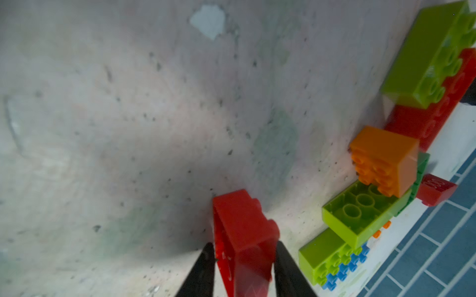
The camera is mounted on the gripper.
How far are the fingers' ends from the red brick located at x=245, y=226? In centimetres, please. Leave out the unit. 2.9
